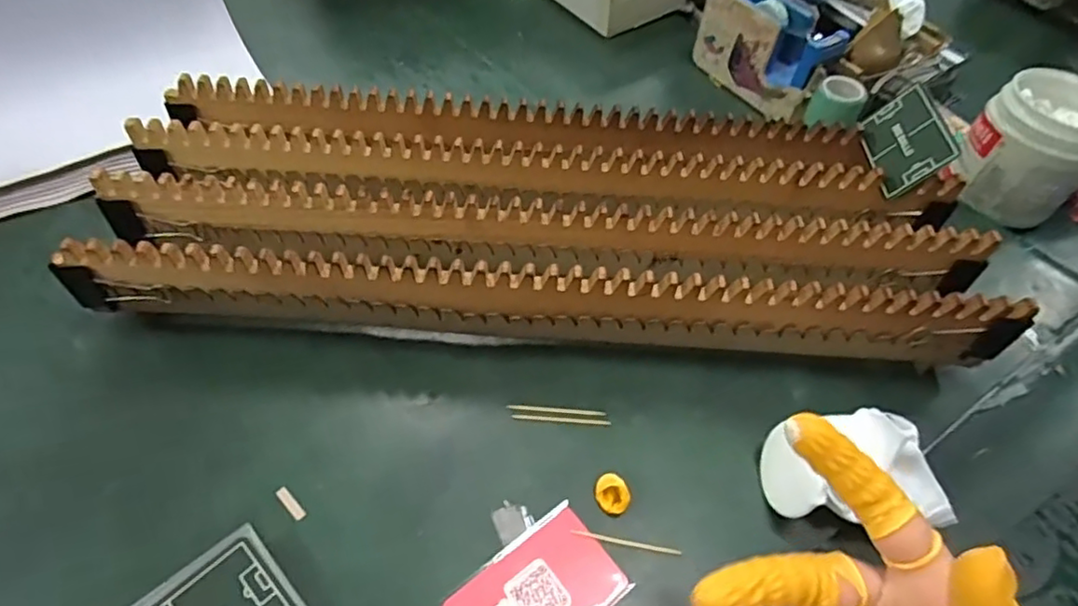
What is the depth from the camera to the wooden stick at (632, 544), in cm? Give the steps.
Opposite edges: (570, 531), (681, 554)
Real size across the line of sight ≈ 6.3 cm
Apparent size = √((681 - 570)² + (554 - 531)²) = 113 px
Focal length ≈ 610 px
Depth = focal length · real size / apparent size = 610 · 6.3 / 113 = 34.0 cm
